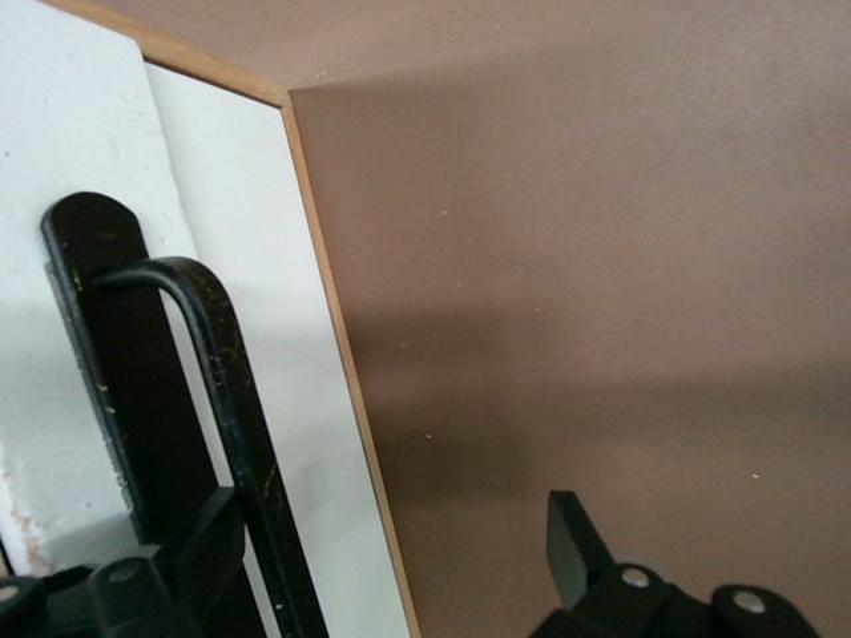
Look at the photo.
Operator check: the drawer at (251, 400) left or right of TCP? -> left
Please report the up or down distance, in the wrist camera image, between the gripper's pointing line and the drawer at (251, 400). [cm] A rough figure will do. -> 4 centimetres up
